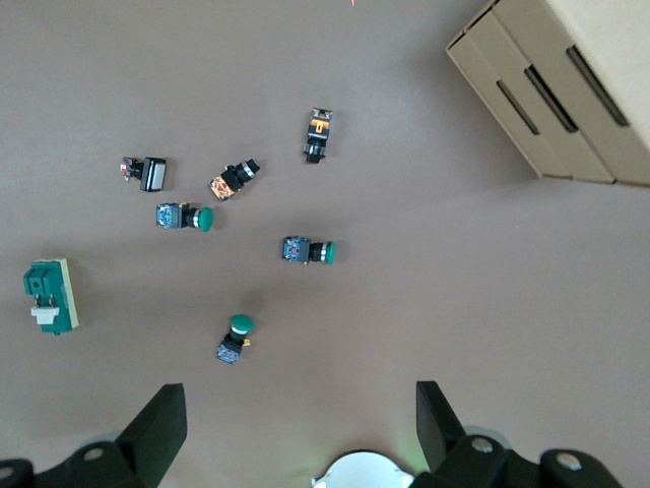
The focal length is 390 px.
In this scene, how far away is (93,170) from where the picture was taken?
1.999 feet

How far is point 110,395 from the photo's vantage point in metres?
0.699

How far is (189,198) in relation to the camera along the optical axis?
616 millimetres

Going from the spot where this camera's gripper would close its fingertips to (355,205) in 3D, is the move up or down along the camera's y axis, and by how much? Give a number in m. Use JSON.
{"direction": "up", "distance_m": 0.121}

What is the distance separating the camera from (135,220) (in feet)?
2.053

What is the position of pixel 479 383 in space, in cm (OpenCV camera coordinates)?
(26.3, 23.8, 67.5)

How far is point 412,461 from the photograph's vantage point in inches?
28.07

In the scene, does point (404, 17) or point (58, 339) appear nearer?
point (404, 17)

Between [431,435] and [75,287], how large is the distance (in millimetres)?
696

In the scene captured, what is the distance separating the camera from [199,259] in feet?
2.091

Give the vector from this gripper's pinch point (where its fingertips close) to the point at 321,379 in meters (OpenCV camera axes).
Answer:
(0.000, 0.173, 0.517)

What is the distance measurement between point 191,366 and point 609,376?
0.720 meters

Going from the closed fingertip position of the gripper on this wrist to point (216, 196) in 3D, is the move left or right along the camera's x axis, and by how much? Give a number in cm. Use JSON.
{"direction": "left", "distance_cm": 16.2}

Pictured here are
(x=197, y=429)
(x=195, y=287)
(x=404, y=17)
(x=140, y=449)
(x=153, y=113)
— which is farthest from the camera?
(x=197, y=429)

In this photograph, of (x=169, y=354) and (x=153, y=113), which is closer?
(x=153, y=113)

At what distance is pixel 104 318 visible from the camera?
0.665 meters

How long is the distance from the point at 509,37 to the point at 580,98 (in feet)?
0.313

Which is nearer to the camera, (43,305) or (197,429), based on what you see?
(43,305)

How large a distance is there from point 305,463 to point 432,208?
1.682 feet

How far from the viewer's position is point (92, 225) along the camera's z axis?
62.9 cm

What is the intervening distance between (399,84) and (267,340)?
0.455 metres

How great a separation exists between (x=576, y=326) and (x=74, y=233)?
33.02 inches

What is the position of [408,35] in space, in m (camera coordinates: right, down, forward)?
(0.116, -0.299, 0.555)

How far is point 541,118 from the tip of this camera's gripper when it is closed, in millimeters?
453

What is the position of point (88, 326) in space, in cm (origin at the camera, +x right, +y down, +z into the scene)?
(-41.0, 13.9, 67.0)

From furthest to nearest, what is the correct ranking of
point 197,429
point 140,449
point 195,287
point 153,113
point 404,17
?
point 197,429
point 195,287
point 153,113
point 404,17
point 140,449

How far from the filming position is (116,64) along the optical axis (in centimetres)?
57.4
